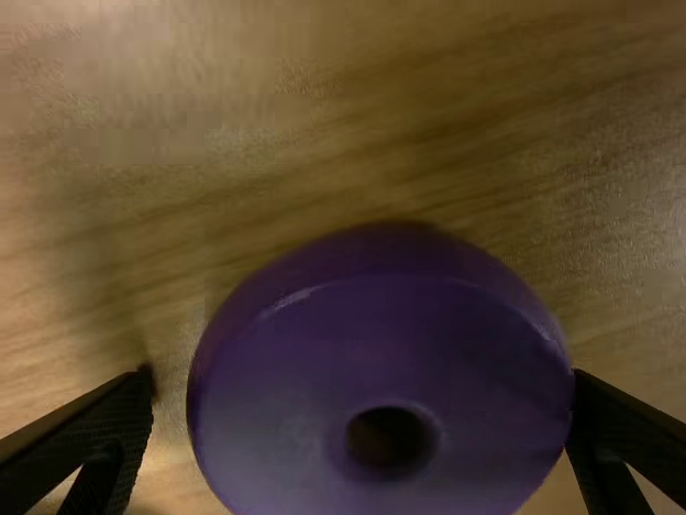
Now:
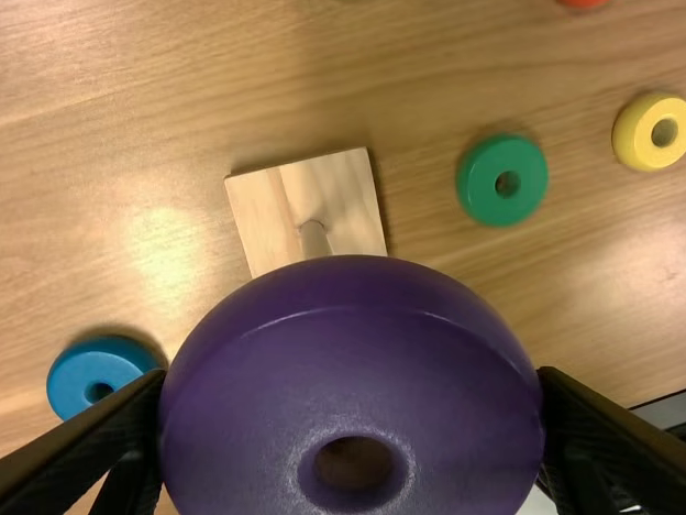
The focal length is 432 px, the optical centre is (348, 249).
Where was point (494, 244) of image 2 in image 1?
out of view
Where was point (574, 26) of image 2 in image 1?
out of view
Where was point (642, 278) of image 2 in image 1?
out of view
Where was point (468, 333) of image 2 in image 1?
on the gripper
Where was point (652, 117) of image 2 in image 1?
out of view
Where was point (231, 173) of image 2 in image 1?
out of view
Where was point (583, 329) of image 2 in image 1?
out of view
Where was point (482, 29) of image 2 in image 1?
out of view
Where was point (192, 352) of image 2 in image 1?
on the gripper
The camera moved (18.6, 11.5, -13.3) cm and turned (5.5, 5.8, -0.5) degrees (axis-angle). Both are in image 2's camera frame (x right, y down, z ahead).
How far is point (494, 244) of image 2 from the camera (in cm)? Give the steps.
Match in image 1: out of view, so can't triangulate
Depth by eye: about 30.0 cm
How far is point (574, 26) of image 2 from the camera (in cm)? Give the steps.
Match in image 1: out of view, so can't triangulate
Depth by eye: about 26.2 cm
